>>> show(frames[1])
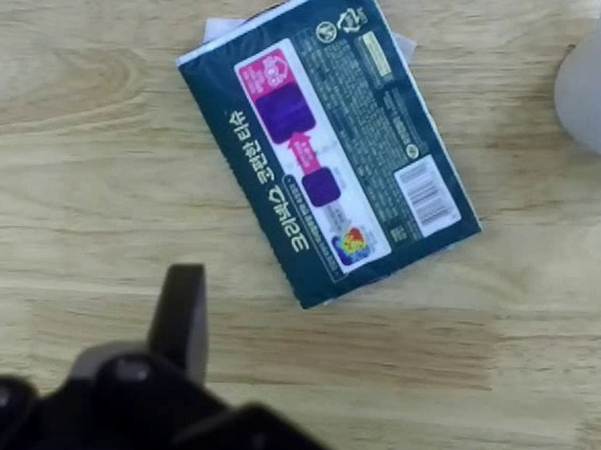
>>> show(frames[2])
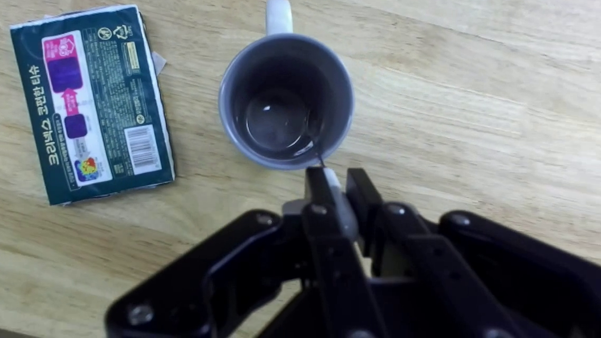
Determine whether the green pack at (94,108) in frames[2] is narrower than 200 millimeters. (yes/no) Yes.
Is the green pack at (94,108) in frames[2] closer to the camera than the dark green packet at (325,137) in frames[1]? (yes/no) Yes.
